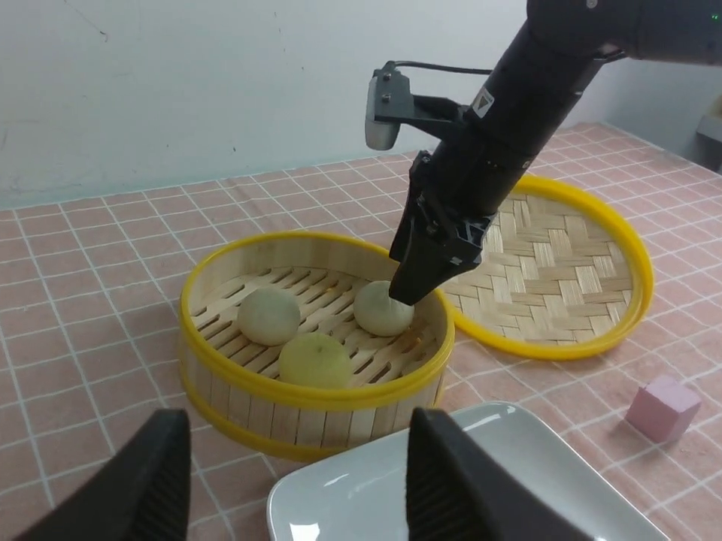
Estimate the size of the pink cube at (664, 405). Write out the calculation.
True span ≈ 4.8 cm
Endpoints: (646, 435), (679, 383)
Apparent span = √((679 - 646)² + (435 - 383)²) = 62 px
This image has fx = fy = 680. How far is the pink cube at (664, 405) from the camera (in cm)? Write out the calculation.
Distance from the camera = focal length × true span / apparent span = 680 × 4.8 / 62 = 52.6 cm
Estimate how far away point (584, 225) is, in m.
0.710
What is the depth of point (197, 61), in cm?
77.7
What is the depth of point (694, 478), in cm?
51.2
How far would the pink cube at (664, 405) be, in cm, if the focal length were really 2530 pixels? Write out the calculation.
Distance from the camera = focal length × true span / apparent span = 2530 × 4.8 / 62 = 195.9 cm
